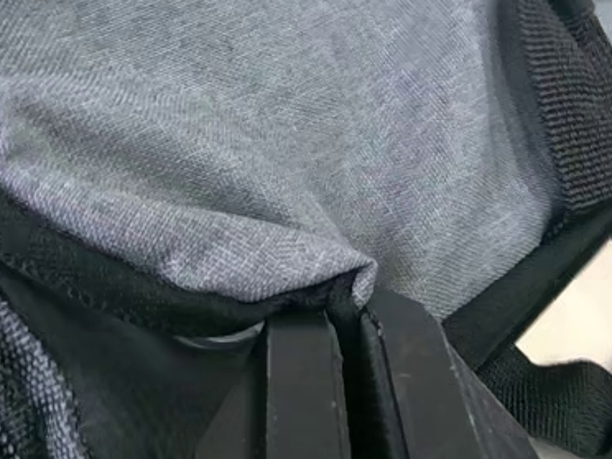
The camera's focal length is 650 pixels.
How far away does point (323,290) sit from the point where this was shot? 8.3 centimetres
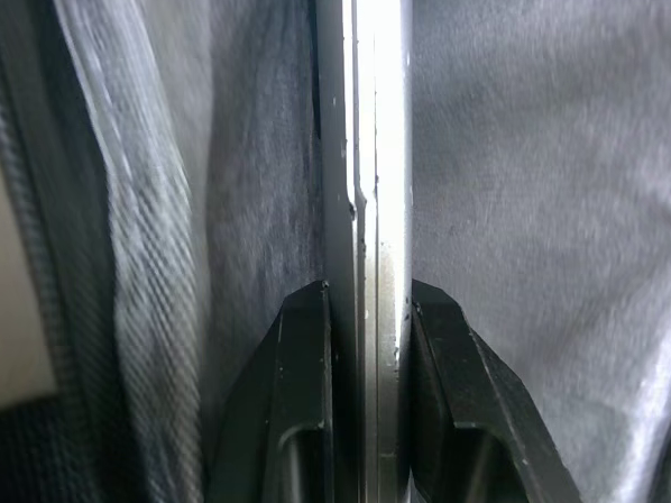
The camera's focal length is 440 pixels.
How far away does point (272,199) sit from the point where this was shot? 8.7 centimetres
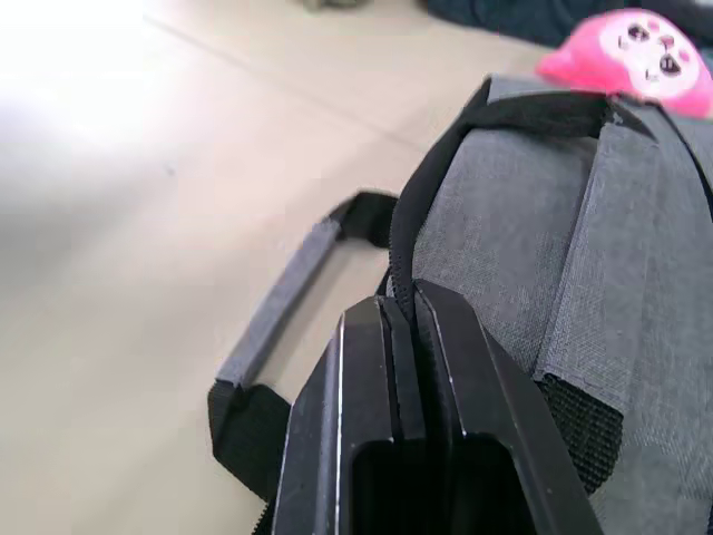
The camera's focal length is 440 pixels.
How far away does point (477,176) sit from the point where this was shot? 14.1 centimetres
